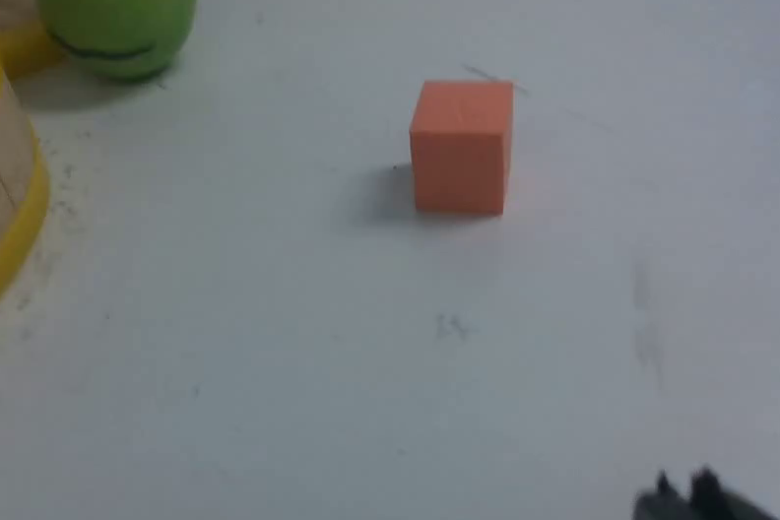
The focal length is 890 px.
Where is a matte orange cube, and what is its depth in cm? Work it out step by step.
Location: (460, 126)
Edges: (458, 212), (463, 81)
Size in the image = √((463 - 458)² + (212 - 81)²) = 131 px
True size ≈ 5.0 cm
Distance from the camera = focal length · true size / size in the image = 890 · 5.0 / 131 = 34.0 cm
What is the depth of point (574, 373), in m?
0.28
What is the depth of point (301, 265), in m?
0.33
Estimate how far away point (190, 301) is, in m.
0.33
